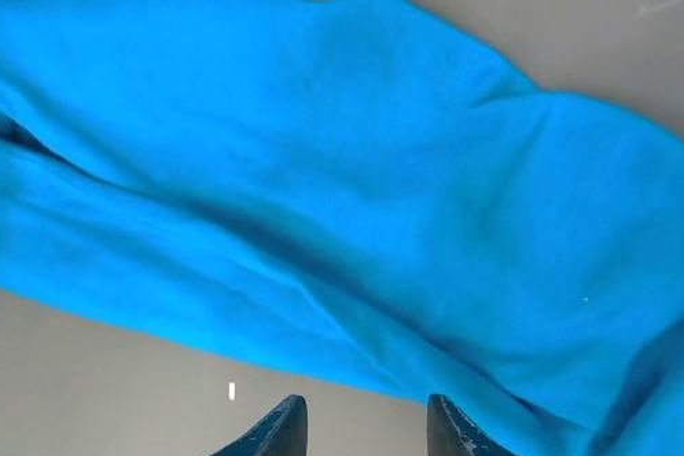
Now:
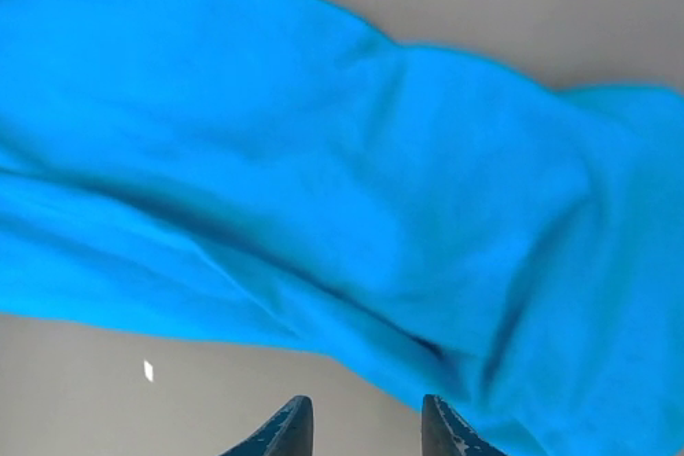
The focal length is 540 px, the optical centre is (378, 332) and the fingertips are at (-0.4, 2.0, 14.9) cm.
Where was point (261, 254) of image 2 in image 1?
[366, 297]
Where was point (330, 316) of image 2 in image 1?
[432, 368]
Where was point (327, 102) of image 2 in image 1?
[454, 145]
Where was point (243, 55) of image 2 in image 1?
[367, 85]
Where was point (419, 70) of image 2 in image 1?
[561, 120]
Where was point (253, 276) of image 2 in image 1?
[355, 319]
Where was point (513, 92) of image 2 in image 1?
[667, 158]
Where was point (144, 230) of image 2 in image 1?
[247, 260]
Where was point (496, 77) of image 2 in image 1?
[649, 138]
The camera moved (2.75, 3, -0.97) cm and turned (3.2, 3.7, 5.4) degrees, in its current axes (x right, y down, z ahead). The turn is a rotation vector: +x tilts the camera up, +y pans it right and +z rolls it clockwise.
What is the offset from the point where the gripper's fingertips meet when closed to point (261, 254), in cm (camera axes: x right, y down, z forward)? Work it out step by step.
Same point in image 1: (366, 297)
Lens distortion: small
Corrected for the turn = (366, 297) rotated by (-3.2, -3.7, -5.4) degrees = (329, 330)
Disparity in y = 330 - 254 = 76 px
Pixels from centre = 330 - 332 = -2 px
Depth = (focal length · move down - pixels from centre · move ahead) / disparity = (540 · 3 - (-2) · (-0.97)) / 76 = (1620 - 1.94) / 76 = 1618.06 / 76 = 21.3 cm
Right of the camera = (x - centre x) · depth / focal length = (261 - 378) · 21.3 / 540 = -4.6 cm
Down from the camera = (y - centre y) · depth / focal length = (254 - 332) · 21.3 / 540 = -3.1 cm
From the fingertips = (right, down, depth) - fingertips = (-4.6, -3.1, 21.3) - (-0.4, 2.0, 14.9) = (-4.2, -5.1, 6.4) cm
Would closing now pinch that exact spot? no
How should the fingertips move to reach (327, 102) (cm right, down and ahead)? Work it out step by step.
Same point in image 1: (454, 145)
Lens distortion: small
Corrected for the turn = (454, 145) rotated by (-3.2, -3.7, -5.4) degrees = (402, 175)
Disparity in x = 402 - 327 = 75 px
Pixels from centre = 402 - 378 = 24 px
Depth = (focal length · move right - pixels from centre · move ahead) / disparity = (540 · 2.75 - 24 · (-0.97)) / 75 = (1485 - (-23.28)) / 75 = 1508.28 / 75 = 20.1 cm
Right of the camera = (x - centre x) · depth / focal length = (327 - 378) · 20.1 / 540 = -1.9 cm
Down from the camera = (y - centre y) · depth / focal length = (102 - 332) · 20.1 / 540 = -8.6 cm
From the fingertips = (right, down, depth) - fingertips = (-1.9, -8.6, 20.1) - (-0.4, 2.0, 14.9) = (-1.5, -10.6, 5.2) cm
Would closing now pinch that exact spot? no
